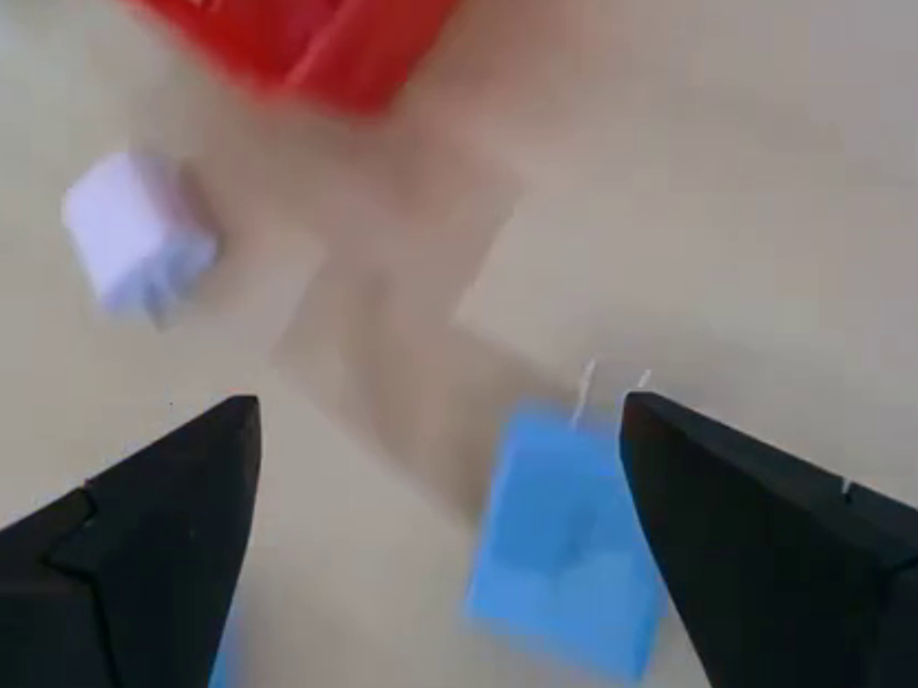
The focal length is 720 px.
1. If this picture were rotated 90 degrees clockwise, which of the blue block at 567,540 or the pink block at 138,231 would be further left?
the blue block
2. Using column numbers that increase to the right, is the column of the blue block at 567,540 the smaller number compared with the pink block at 138,231?
no
3. Scanning the image from left to right, is the pink block at 138,231 passed before the blue block at 567,540?
yes
